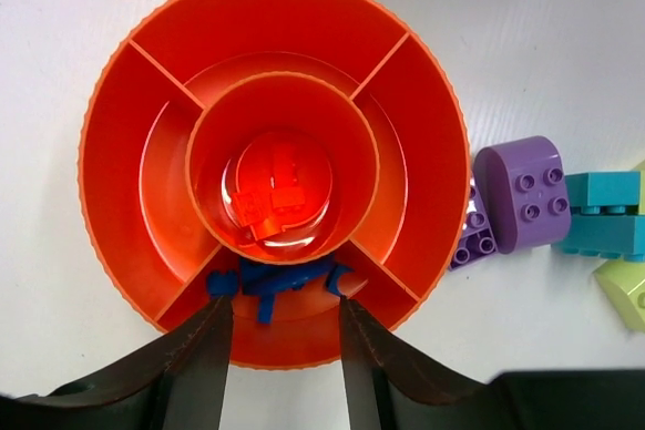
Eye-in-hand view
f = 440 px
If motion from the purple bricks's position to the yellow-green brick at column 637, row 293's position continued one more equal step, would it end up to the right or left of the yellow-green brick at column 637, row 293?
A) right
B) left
A)
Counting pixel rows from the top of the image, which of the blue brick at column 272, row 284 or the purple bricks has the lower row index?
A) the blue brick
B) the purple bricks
B)
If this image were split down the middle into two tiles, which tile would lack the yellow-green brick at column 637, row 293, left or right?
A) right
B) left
B)
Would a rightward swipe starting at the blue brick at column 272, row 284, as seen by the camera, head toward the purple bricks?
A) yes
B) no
A)
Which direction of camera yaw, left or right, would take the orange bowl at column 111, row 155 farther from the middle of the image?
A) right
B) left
A)
